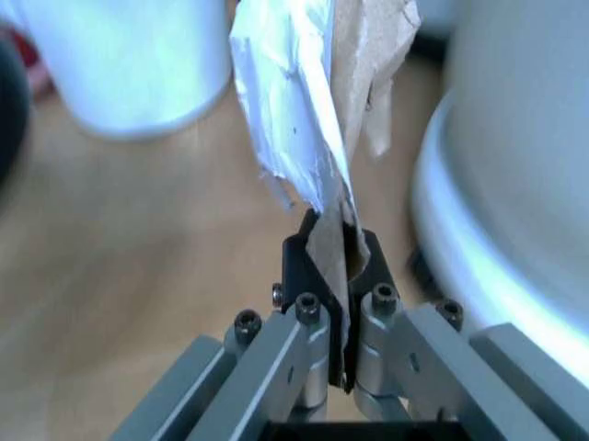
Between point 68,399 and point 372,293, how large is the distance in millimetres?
359

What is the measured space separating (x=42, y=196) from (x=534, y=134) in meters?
0.62

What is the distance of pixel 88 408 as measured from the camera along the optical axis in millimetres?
303

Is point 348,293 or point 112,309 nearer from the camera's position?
point 348,293

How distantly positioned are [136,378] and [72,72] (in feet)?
1.40

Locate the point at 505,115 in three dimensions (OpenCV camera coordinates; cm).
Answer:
(16.8, -6.3, 23.0)

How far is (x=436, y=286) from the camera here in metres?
0.35

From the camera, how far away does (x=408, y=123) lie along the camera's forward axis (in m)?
0.52

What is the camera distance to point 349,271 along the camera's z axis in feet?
0.34

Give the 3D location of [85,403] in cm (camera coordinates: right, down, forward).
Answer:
(-21.4, 14.1, 30.5)

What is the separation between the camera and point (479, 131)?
268 millimetres

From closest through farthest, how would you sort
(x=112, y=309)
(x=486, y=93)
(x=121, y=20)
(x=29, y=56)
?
(x=486, y=93), (x=112, y=309), (x=121, y=20), (x=29, y=56)

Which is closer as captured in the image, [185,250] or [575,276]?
[575,276]

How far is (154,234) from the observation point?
413 millimetres

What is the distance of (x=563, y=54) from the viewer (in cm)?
18.2

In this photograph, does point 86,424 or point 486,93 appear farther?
point 86,424

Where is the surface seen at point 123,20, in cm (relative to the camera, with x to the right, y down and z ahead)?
(-25.6, -23.2, 45.0)

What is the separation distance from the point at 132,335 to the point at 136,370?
0.111ft

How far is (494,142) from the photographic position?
0.25m

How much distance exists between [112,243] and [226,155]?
194 millimetres

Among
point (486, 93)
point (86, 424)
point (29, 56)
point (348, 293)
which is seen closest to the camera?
point (348, 293)

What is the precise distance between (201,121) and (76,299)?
291 millimetres

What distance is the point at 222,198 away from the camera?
44.3 cm
